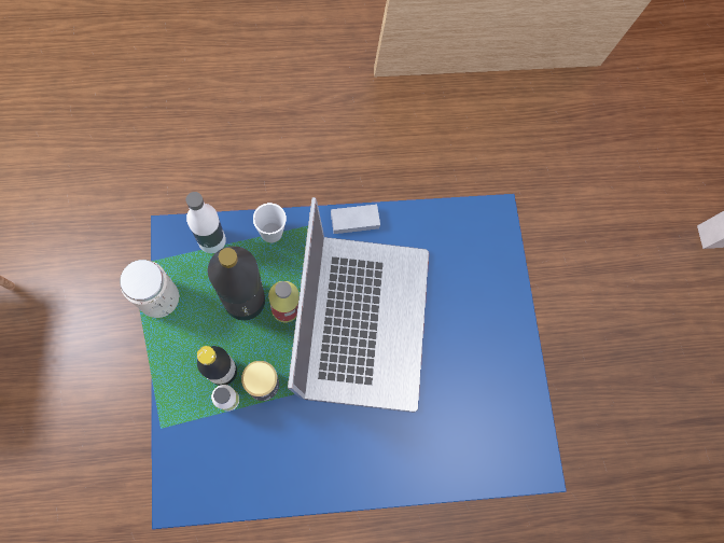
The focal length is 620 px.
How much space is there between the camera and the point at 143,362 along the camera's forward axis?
2.028m

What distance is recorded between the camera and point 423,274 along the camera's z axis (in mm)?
1345

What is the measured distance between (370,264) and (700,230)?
157.0 cm

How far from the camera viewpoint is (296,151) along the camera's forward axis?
7.508ft

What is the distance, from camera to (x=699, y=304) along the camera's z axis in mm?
2267

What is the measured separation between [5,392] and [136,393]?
0.420 meters

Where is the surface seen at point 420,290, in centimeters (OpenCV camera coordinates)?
(12.5, 4.0, 133.5)

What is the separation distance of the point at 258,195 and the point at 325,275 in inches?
39.03

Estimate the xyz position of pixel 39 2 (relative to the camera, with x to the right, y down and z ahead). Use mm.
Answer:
(-1260, -1051, 2363)

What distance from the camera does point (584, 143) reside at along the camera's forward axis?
94.66 inches

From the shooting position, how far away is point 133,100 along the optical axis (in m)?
2.285

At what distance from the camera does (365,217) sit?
1355mm

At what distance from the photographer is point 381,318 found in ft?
4.299

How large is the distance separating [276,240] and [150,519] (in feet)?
3.662

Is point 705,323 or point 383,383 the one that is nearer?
point 383,383

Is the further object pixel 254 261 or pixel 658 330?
pixel 658 330
